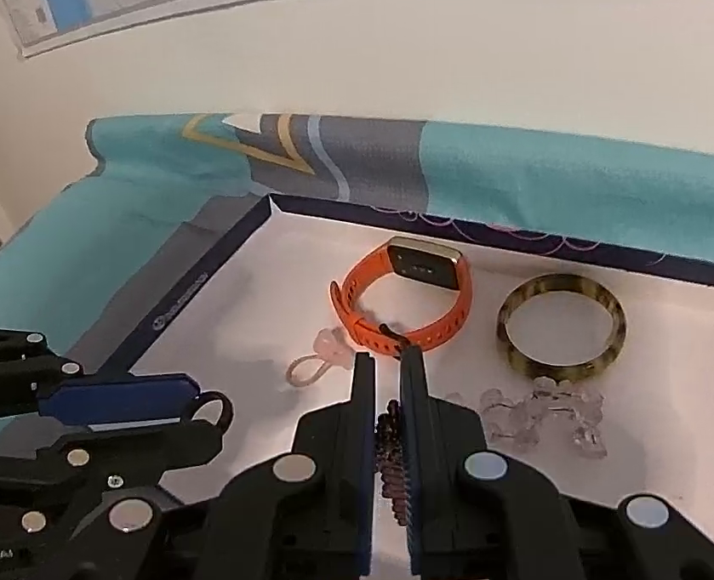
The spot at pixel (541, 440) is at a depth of 199 mm.
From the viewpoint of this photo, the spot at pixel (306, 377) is 256 mm away.
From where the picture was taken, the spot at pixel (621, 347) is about 212 mm away.
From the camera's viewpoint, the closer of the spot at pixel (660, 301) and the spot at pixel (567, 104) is the spot at pixel (660, 301).
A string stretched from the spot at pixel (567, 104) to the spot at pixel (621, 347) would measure 146 mm.
